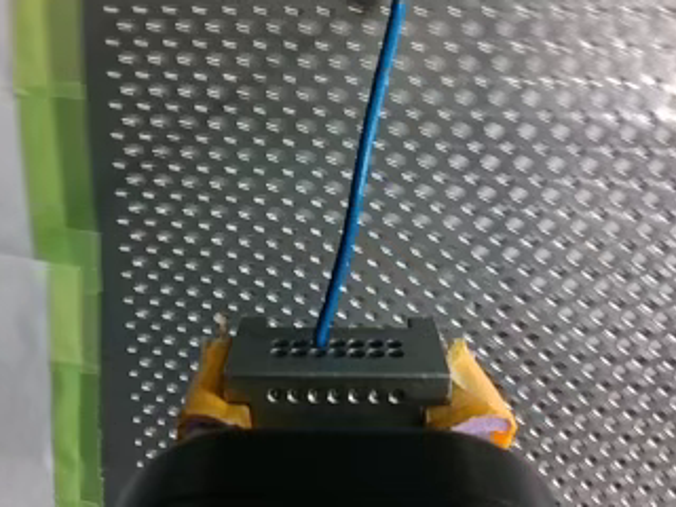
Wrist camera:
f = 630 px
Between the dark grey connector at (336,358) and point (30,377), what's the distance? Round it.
46cm.
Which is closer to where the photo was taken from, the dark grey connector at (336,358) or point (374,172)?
The dark grey connector at (336,358).
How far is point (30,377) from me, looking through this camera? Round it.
50cm.
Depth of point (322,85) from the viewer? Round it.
41cm.
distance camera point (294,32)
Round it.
40cm.
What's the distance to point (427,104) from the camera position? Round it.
40cm.
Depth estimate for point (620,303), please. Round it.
43cm.
